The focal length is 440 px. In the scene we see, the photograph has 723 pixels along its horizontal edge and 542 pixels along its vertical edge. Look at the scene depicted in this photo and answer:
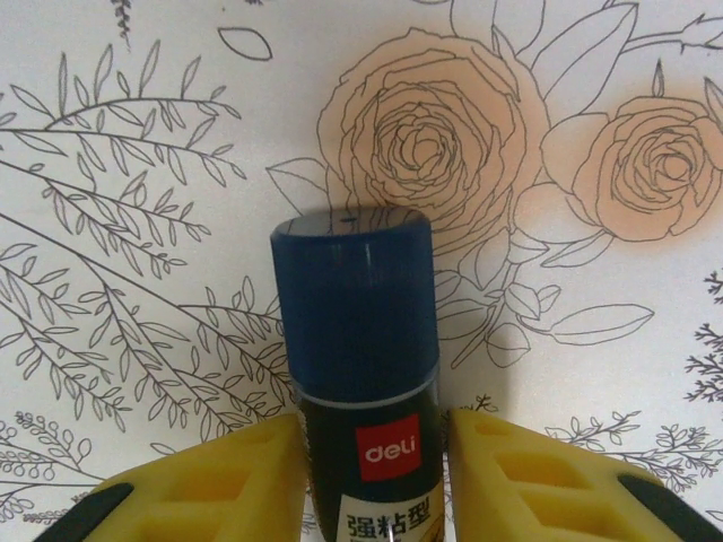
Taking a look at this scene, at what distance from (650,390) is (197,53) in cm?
11.0

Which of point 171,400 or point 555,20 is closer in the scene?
point 555,20

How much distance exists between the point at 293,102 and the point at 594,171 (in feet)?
0.182

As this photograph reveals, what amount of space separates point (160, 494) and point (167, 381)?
0.032m

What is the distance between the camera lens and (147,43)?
73 mm

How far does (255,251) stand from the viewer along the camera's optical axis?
0.084 meters

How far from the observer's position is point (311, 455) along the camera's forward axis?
7.7cm

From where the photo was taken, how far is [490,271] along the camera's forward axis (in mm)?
85

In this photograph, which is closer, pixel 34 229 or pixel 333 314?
pixel 333 314

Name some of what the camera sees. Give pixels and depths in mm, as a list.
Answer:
- glue stick (356, 339): 63 mm

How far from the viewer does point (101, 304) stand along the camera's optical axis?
0.087 metres

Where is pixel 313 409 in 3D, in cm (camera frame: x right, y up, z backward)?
(-0.8, -2.2, -6.9)

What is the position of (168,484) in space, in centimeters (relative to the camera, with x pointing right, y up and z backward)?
(-3.0, -3.2, -6.5)

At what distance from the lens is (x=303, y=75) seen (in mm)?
75

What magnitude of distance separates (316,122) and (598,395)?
80 mm

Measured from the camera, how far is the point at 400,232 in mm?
61

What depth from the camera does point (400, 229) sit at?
0.200 ft
